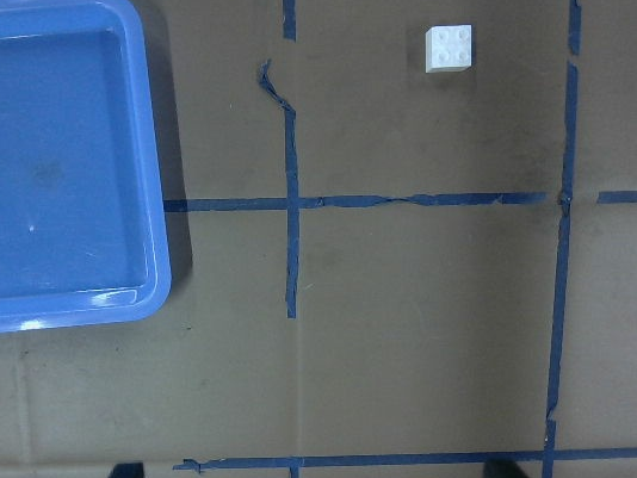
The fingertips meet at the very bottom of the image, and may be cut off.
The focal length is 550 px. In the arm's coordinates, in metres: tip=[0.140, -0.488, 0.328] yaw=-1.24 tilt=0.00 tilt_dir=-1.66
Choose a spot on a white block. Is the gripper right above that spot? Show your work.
White block: pixel (449, 43)
Where the gripper would land: (283, 303)
Error right in the image ≈ 0.135 m
Error up in the image ≈ 0.211 m
Image right, in the arm's axes = (cos(yaw), sin(yaw)) = (cos(-1.24), sin(-1.24)) = (0.325, -0.946)
Image up, in the arm's axes = (-sin(yaw), cos(yaw)) = (0.946, 0.325)
Move = error right × image right + error up × image up = 0.135 × (0.325, -0.946) + 0.211 × (0.946, 0.325) = (0.243, -0.059) m
Target = tip + move = (0.140, -0.488) + (0.243, -0.059) = (0.383, -0.547) m
Length of the move = √(0.243² + (-0.059)²) = 0.250 m
Lined up (within 0.02 m)? 0.250 ≥ 0.02, so no
